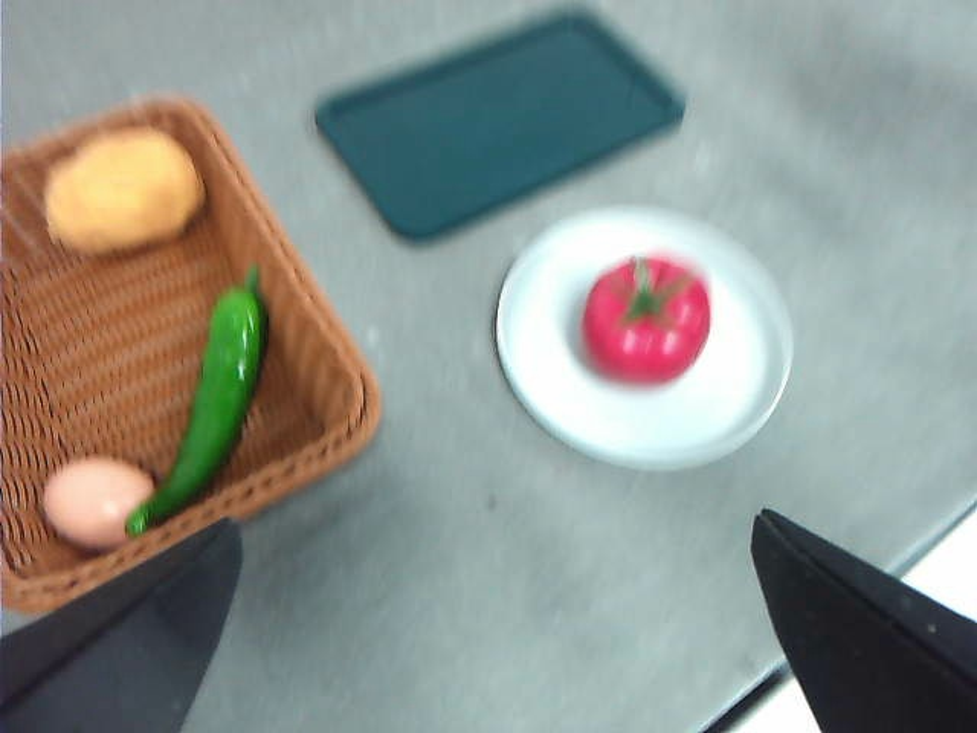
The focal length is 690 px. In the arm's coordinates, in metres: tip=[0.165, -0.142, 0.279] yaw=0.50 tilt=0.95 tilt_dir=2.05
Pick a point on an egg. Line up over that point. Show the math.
Egg: at (93, 501)
Where the gripper would land: (495, 727)
Gap right in the image ≈ -0.198 m
Gap up in the image ≈ 0.094 m
Image right, in the arm's axes = (cos(yaw), sin(yaw)) = (cos(0.50), sin(0.50)) = (0.878, 0.479)
Image up, in the arm's axes = (-sin(yaw), cos(yaw)) = (-0.479, 0.878)
Move = gap right × image right + gap up × image up = -0.198 × (0.878, 0.479) + 0.094 × (-0.479, 0.878) = (-0.219, -0.012) m
New position = tip + move = (0.165, -0.142) + (-0.219, -0.012) = (-0.054, -0.154) m
Length of the move = √((-0.219)² + (-0.012)²) = 0.219 m
Lined up to begin with (within 0.02 m)? 0.219 ≥ 0.02, so no
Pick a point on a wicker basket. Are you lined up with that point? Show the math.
Wicker basket: at (328, 382)
Where the gripper would land: (495, 727)
Gap right in the image ≈ -0.093 m
Gap up in the image ≈ 0.165 m
Image right, in the arm's axes = (cos(yaw), sin(yaw)) = (cos(0.50), sin(0.50)) = (0.878, 0.479)
Image up, in the arm's axes = (-sin(yaw), cos(yaw)) = (-0.479, 0.878)
Move = gap right × image right + gap up × image up = -0.093 × (0.878, 0.479) + 0.165 × (-0.479, 0.878) = (-0.161, 0.100) m
New position = tip + move = (0.165, -0.142) + (-0.161, 0.100) = (0.004, -0.042) m
Length of the move = √((-0.161)² + 0.100²) = 0.190 m
Lined up (within 0.02 m)? 0.190 ≥ 0.02, so no
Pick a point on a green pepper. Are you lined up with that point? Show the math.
Green pepper: at (222, 391)
Where the gripper would land: (495, 727)
Gap right in the image ≈ -0.152 m
Gap up in the image ≈ 0.162 m
Image right, in the arm's axes = (cos(yaw), sin(yaw)) = (cos(0.50), sin(0.50)) = (0.878, 0.479)
Image up, in the arm's axes = (-sin(yaw), cos(yaw)) = (-0.479, 0.878)
Move = gap right × image right + gap up × image up = -0.152 × (0.878, 0.479) + 0.162 × (-0.479, 0.878) = (-0.211, 0.069) m
New position = tip + move = (0.165, -0.142) + (-0.211, 0.069) = (-0.046, -0.073) m
Length of the move = √((-0.211)² + 0.069²) = 0.222 m
Lined up (within 0.02 m)? 0.222 ≥ 0.02, so no
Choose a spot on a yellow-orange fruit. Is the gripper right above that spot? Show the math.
Yellow-orange fruit: at (127, 185)
Where the gripper would land: (495, 727)
Gap right in the image ≈ -0.222 m
Gap up in the image ≈ 0.283 m
Image right, in the arm's axes = (cos(yaw), sin(yaw)) = (cos(0.50), sin(0.50)) = (0.878, 0.479)
Image up, in the arm's axes = (-sin(yaw), cos(yaw)) = (-0.479, 0.878)
Move = gap right × image right + gap up × image up = -0.222 × (0.878, 0.479) + 0.283 × (-0.479, 0.878) = (-0.330, 0.142) m
New position = tip + move = (0.165, -0.142) + (-0.330, 0.142) = (-0.165, 0.000) m
Length of the move = √((-0.330)² + 0.142²) = 0.359 m
Lined up (within 0.02 m)? 0.359 ≥ 0.02, so no
